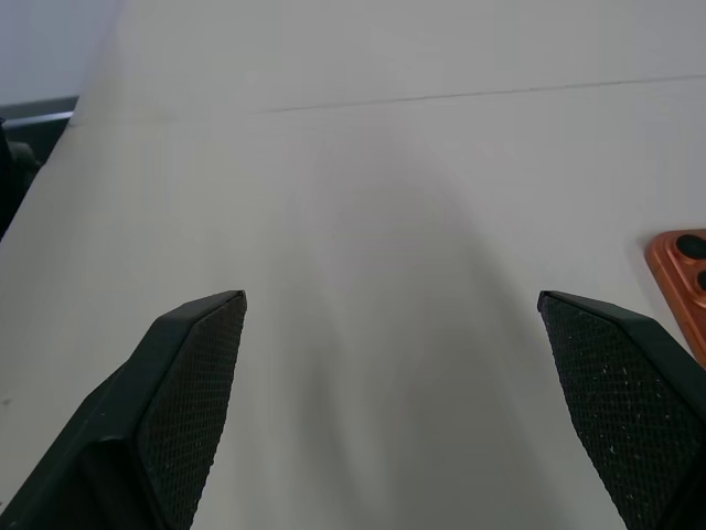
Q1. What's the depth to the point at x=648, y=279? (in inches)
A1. 7.9 inches.

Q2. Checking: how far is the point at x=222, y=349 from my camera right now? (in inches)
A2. 3.4 inches.

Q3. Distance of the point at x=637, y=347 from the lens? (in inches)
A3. 2.7 inches.

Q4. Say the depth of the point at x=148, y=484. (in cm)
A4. 5.7 centimeters.

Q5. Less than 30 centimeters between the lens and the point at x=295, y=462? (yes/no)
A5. Yes.

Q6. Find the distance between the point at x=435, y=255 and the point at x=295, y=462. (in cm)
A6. 11.1 centimeters.

